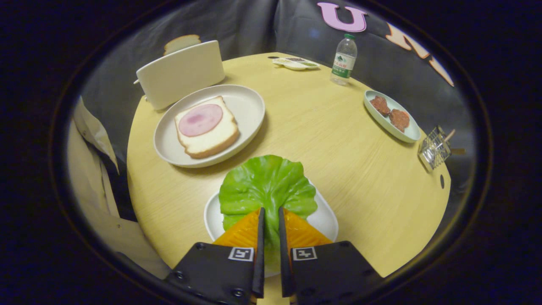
**Question:** Depth-wise, which is further back, the spot at (x=310, y=76) or the round plate at (x=250, y=106)? If something is missing from the image, reply "skip".
**Answer:** the spot at (x=310, y=76)

**Question:** Find an oval dish. Give the pixel, then the depth in centimetres. If something is missing from the image, reply "skip".
**Answer:** (x=391, y=127), 21.3 centimetres

**Question:** Depth of the spot at (x=241, y=253) from the viewer?
**Answer:** approx. 6.3 centimetres

**Question:** How much distance separates the camera from the white toaster? If something is missing from the image, reply "skip".
**Answer:** approx. 20.7 centimetres

**Question:** Give a pixel on a round wooden table, and its distance along the optical axis in centimetres. If something is missing from the image, reply "skip".
**Answer:** (x=338, y=140), 22.5 centimetres

**Question:** In the actual world, the spot at (x=338, y=137) is how far from the spot at (x=307, y=130)?
**Answer:** approx. 5.8 centimetres

